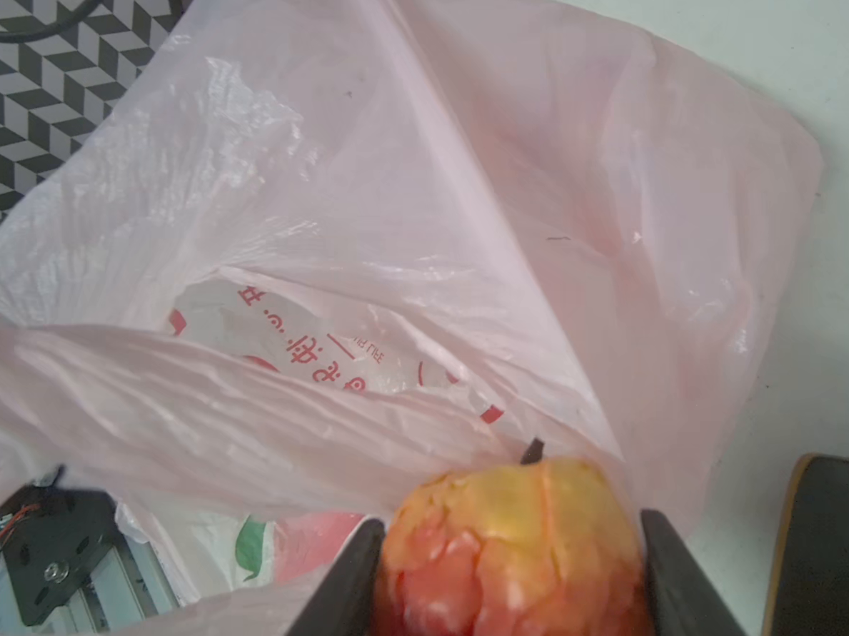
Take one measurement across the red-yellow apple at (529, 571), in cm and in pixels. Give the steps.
Actual span ≈ 4.3 cm
Edges: (378, 571), (643, 571)
Span in pixels = 643 - 378 = 265 px
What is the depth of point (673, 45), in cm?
28.1
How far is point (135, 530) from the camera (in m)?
0.302
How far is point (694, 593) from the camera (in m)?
0.069
